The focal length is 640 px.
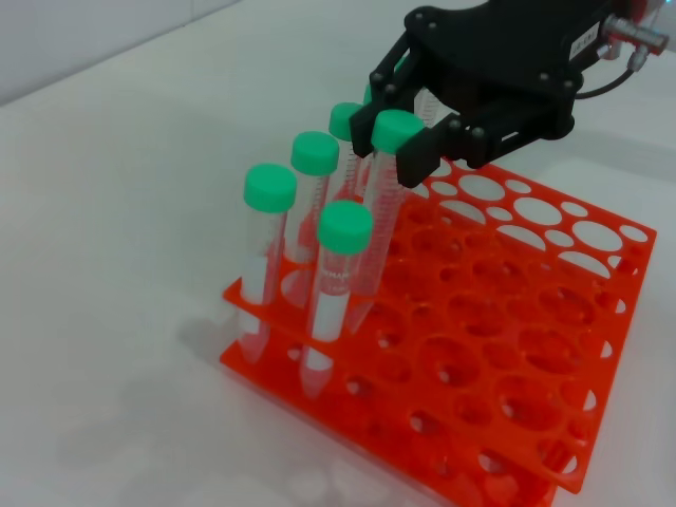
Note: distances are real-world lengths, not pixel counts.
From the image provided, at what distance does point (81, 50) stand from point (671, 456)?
1.637 feet

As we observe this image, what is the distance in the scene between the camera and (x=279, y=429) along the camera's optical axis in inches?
11.71

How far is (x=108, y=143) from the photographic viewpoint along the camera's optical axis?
1.469 ft

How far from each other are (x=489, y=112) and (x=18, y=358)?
0.237 metres

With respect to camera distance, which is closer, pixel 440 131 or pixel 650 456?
pixel 440 131

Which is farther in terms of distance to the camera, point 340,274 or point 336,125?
point 336,125

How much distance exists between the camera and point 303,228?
297mm

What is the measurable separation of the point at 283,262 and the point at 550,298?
0.466ft

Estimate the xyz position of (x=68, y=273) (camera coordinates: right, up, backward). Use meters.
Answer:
(-0.141, -0.009, -0.349)

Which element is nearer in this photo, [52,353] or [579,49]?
[579,49]

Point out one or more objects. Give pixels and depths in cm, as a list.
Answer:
- orange-red test tube rack (618, 265): 37.0 cm

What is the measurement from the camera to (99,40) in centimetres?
53.9

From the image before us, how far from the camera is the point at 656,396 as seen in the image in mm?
351

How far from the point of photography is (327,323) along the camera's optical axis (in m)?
0.268

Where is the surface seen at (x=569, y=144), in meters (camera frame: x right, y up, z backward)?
(0.207, 0.097, -0.561)

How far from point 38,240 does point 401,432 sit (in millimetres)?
227

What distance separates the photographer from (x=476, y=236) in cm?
35.8

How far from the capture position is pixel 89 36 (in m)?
0.526
